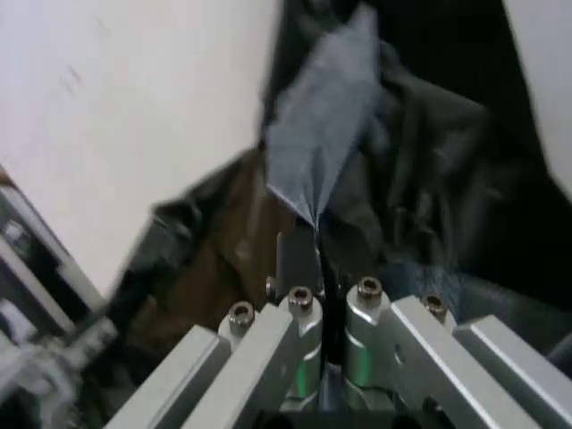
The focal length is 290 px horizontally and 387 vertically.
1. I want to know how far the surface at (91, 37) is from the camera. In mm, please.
466 millimetres
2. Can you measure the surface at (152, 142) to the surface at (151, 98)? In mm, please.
61 millimetres
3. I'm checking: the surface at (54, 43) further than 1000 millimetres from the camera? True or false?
false
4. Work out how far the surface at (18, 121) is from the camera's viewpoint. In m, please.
0.602 metres
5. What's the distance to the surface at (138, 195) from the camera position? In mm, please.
577 millimetres
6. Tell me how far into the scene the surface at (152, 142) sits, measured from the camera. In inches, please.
20.2 inches
